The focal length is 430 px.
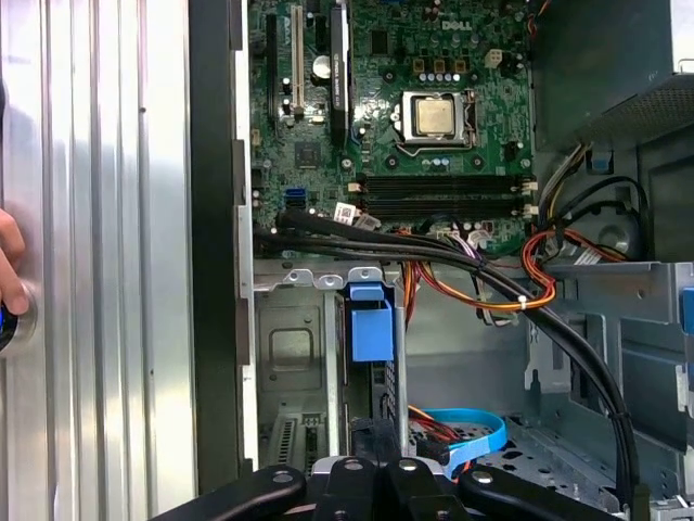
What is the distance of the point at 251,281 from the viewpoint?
207 mm

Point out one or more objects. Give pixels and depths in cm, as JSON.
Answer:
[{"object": "disk", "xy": [369, 331], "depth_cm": 21.9}]

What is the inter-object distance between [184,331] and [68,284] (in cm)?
10.5

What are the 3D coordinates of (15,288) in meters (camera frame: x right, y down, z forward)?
(-0.256, 0.017, 0.327)

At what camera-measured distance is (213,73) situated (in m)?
0.20

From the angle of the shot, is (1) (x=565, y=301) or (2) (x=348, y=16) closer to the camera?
(2) (x=348, y=16)

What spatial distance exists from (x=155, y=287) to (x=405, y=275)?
0.21 meters

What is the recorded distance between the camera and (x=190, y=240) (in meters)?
0.20

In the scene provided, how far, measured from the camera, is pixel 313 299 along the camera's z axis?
36.9cm

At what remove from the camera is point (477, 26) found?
0.37 m

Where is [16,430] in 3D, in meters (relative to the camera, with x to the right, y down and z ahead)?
(-0.274, 0.136, 0.352)

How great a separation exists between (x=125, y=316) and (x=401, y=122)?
288 millimetres

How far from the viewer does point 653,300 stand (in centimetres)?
24.5

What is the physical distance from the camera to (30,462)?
13.87 inches

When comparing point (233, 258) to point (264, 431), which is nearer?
point (233, 258)

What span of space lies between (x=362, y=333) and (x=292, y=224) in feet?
0.38

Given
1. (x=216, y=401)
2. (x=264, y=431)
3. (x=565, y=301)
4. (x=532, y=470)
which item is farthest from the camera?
(x=264, y=431)

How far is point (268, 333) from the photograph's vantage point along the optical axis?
1.206 feet
